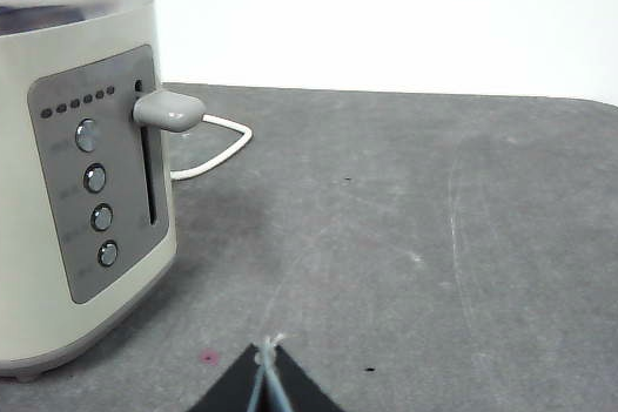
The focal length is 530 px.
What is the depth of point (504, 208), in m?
0.459
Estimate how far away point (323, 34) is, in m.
0.708
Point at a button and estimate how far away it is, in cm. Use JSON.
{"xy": [88, 133], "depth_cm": 23.7}
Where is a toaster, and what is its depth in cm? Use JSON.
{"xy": [33, 227], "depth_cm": 22.9}
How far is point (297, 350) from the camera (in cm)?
30.7
